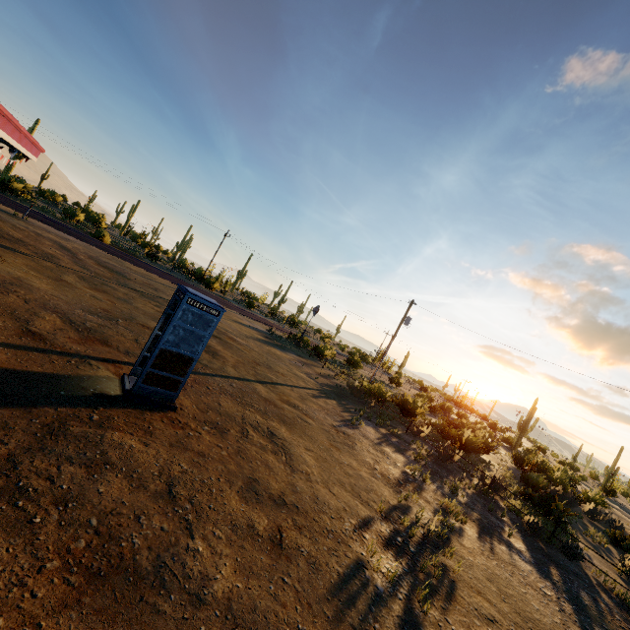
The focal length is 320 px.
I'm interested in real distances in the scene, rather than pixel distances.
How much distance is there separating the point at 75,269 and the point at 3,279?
6909 millimetres

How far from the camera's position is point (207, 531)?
4629 mm

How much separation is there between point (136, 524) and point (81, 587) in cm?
99

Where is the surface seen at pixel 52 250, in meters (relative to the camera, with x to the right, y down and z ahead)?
(-14.69, -3.61, 17.64)

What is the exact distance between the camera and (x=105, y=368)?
7.78 m

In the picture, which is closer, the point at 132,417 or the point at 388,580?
the point at 388,580

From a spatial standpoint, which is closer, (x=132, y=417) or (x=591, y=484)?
(x=132, y=417)

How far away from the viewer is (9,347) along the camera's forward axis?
21.4 feet

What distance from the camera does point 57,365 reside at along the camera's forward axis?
22.5 feet

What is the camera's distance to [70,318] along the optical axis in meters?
9.74

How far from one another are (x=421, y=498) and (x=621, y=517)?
142 ft

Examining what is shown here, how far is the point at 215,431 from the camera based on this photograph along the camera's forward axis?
759 centimetres

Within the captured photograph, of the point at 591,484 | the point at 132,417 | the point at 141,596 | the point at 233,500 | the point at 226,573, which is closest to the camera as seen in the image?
the point at 141,596

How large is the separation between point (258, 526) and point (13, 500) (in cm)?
334

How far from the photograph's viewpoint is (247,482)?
628cm

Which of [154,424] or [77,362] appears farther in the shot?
[77,362]

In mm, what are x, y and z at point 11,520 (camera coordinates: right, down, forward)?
(-3312, 2238, 3436)

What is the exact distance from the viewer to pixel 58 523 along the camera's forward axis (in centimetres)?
366

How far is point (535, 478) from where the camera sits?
71.4 feet

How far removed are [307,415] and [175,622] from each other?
9.38m

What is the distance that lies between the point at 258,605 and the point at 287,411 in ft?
25.8

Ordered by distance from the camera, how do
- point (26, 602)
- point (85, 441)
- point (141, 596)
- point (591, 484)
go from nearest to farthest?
point (26, 602), point (141, 596), point (85, 441), point (591, 484)

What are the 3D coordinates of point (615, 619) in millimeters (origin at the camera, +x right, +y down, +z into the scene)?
(8600, 8712, 9008)
